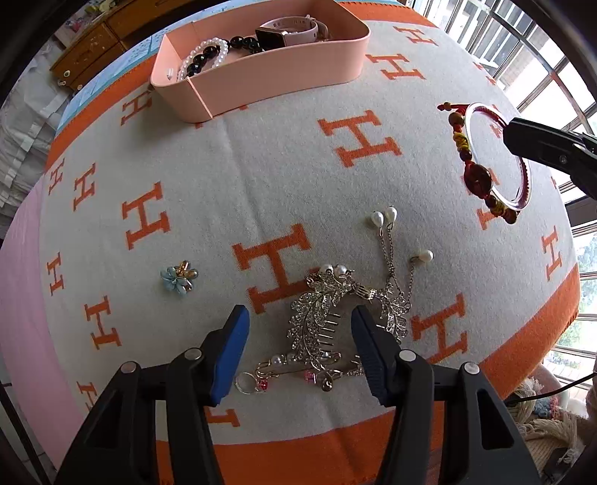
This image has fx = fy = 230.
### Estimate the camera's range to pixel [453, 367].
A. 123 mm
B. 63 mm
A

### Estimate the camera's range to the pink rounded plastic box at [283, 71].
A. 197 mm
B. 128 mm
B

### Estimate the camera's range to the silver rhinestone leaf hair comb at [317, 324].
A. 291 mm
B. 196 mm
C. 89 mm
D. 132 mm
D

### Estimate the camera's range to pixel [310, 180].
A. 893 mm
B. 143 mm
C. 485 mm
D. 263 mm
B

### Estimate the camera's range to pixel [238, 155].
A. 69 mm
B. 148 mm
B

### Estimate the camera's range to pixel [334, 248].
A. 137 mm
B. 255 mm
A

